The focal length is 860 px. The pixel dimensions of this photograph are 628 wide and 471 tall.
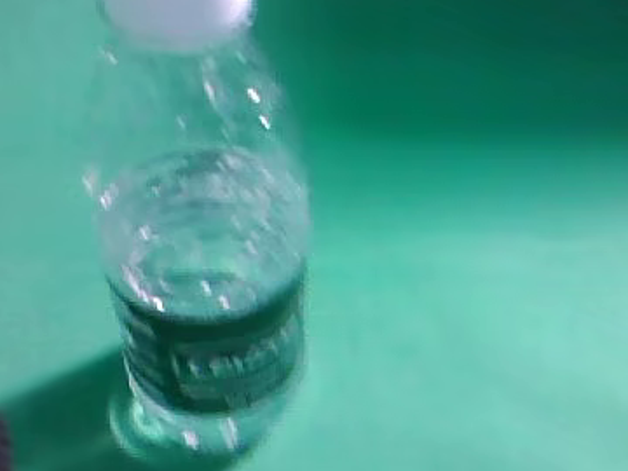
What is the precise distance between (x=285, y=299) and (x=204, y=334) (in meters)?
0.024

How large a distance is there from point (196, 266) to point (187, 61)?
0.057m

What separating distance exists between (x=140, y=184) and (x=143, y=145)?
11 millimetres

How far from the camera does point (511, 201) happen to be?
1.218 feet

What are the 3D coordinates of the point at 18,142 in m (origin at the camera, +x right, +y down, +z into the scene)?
(-0.132, -0.042, 0.387)

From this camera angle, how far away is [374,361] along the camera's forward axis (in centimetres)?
31.6

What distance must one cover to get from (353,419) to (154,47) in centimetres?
16.8

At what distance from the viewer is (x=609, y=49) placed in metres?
0.443

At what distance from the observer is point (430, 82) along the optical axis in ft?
1.384

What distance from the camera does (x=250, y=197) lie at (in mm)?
211

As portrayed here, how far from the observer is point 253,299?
22.6cm

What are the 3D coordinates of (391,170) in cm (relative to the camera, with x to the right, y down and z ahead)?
(3.5, -2.9, 38.2)

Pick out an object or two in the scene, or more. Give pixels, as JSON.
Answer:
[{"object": "clear water bottle", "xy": [201, 229]}]

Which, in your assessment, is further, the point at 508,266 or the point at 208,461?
the point at 508,266

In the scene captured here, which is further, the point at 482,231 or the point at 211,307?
the point at 482,231

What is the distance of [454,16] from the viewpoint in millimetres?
458

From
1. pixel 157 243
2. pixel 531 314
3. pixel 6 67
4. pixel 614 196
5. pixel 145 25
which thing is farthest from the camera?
pixel 6 67

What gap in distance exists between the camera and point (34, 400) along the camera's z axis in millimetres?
302
